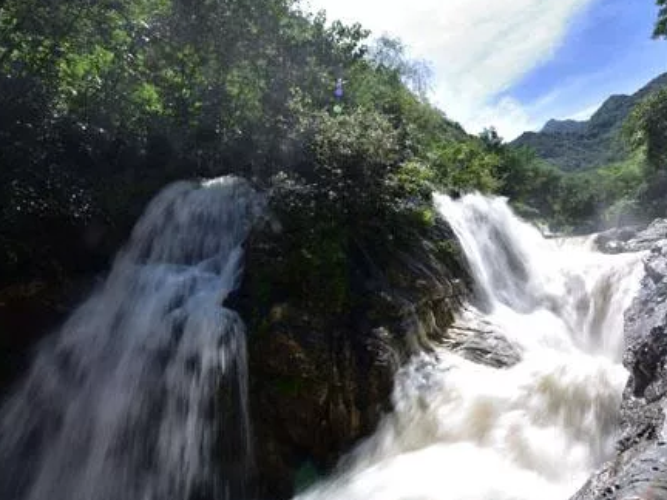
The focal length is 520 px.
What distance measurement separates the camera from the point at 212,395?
795 centimetres

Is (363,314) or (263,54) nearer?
(363,314)

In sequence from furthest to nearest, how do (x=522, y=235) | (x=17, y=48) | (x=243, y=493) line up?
(x=522, y=235) > (x=17, y=48) > (x=243, y=493)

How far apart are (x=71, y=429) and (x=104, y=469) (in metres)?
1.01

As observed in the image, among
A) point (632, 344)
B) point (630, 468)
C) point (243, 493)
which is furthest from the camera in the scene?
point (243, 493)

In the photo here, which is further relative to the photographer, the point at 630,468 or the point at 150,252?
the point at 150,252

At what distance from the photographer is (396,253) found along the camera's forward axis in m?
10.1

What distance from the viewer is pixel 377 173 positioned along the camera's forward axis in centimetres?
1067

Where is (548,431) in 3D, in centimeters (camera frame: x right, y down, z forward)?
(255, 215, 611)

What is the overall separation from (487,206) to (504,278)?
3192 mm

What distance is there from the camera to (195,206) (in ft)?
38.2

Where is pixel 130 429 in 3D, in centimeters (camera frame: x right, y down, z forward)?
(-324, 287, 807)

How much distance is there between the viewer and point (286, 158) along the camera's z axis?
12209mm

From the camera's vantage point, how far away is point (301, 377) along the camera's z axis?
7694 mm

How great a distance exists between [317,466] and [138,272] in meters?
5.46

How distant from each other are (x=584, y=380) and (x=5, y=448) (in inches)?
362

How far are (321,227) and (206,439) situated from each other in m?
4.19

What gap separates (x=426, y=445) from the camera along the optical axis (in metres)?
6.72

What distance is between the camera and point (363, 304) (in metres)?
8.81

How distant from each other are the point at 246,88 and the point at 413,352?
9.82 m

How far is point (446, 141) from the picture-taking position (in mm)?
27496

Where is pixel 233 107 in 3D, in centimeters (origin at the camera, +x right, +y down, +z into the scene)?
(-283, -404, 1463)
